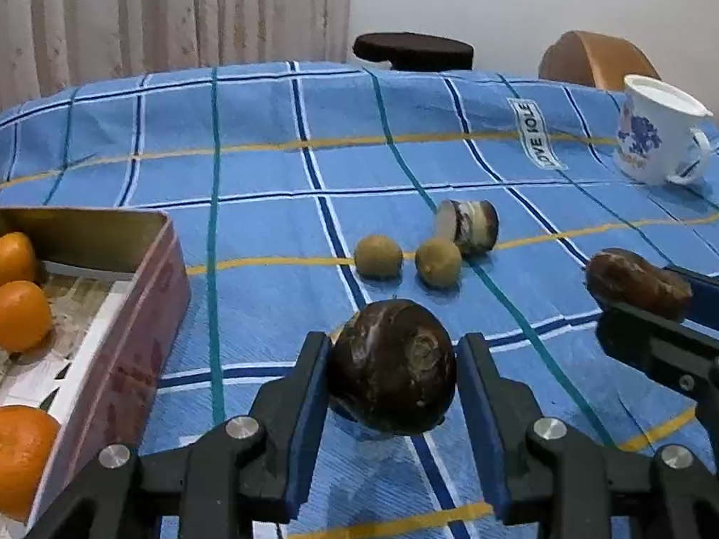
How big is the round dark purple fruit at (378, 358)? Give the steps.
True size: about 3.5 cm
Edge pixels: (337, 338), (453, 394)
Apparent size = sqrt((453 - 337)^2 + (394 - 338)^2) = 129 px
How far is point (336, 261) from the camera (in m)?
0.254
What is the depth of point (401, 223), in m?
0.294
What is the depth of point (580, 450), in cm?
6.9
